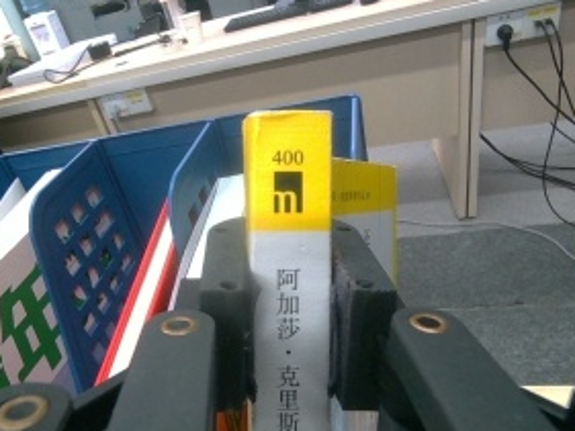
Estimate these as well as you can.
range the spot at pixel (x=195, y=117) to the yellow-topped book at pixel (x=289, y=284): 4.8 feet
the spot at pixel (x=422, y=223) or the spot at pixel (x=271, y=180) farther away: the spot at pixel (x=422, y=223)
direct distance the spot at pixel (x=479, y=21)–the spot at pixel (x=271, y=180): 4.5 feet
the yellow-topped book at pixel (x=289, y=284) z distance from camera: 0.3 feet
